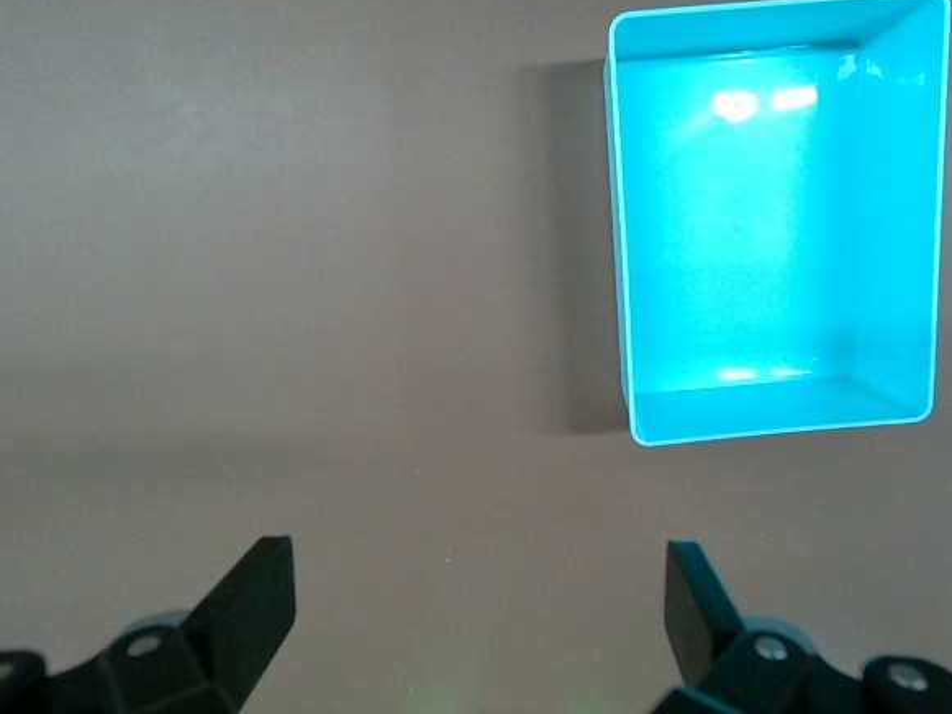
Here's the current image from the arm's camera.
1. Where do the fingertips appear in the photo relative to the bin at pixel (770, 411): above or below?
In the photo, the fingertips are below the bin at pixel (770, 411).
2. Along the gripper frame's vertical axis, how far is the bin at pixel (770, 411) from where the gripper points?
The gripper's vertical error to the bin at pixel (770, 411), expressed in its own frame, is 5.7 cm down.
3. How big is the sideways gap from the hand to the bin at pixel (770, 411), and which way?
Measured sideways from the fingers, the position of the bin is 21.8 cm right.
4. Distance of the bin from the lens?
The bin appears at a camera distance of 53.3 cm.
